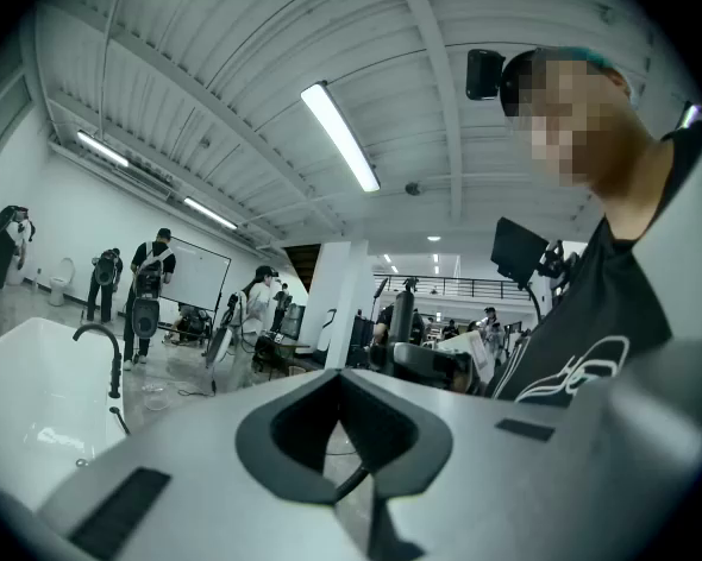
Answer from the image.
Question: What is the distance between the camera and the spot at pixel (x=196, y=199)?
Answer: approx. 9.0 feet

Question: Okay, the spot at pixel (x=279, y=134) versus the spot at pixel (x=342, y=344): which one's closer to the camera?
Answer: the spot at pixel (x=279, y=134)

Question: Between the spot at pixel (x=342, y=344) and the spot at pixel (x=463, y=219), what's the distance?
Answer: approx. 7.9 feet

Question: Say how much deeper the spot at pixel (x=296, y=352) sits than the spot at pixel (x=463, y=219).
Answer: approx. 2.5 feet

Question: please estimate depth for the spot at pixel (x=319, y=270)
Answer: approx. 11.1 feet

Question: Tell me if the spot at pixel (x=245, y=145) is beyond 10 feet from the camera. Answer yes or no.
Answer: no

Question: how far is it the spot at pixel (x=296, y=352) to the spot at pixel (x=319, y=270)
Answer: approx. 5.2 feet

